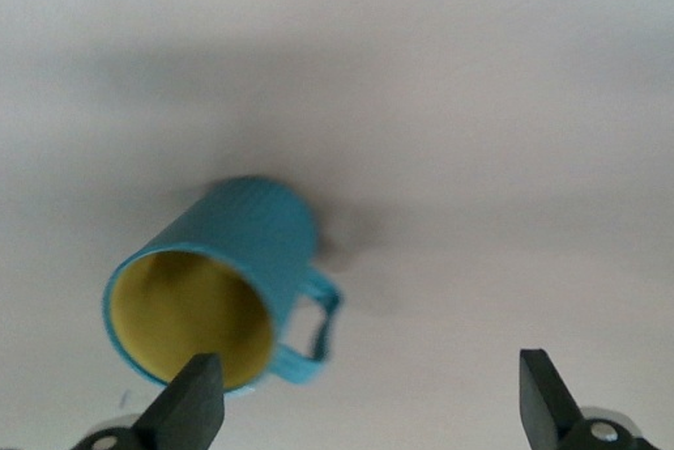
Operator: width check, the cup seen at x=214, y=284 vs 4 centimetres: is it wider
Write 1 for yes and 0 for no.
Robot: 1
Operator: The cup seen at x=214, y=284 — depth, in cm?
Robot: 27.6 centimetres
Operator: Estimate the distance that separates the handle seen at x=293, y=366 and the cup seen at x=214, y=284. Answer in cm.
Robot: 6.2 centimetres
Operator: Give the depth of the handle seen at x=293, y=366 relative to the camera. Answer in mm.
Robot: 275 millimetres
